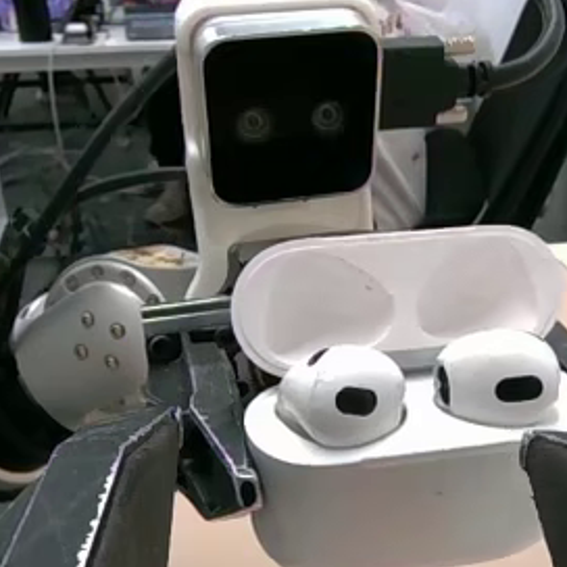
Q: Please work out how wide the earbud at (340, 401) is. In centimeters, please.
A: 1.8 centimeters.
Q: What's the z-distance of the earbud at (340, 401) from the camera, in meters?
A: 0.118 meters.
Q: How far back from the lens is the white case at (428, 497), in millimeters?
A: 126 millimeters.
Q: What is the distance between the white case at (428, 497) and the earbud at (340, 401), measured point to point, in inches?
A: 0.8 inches.
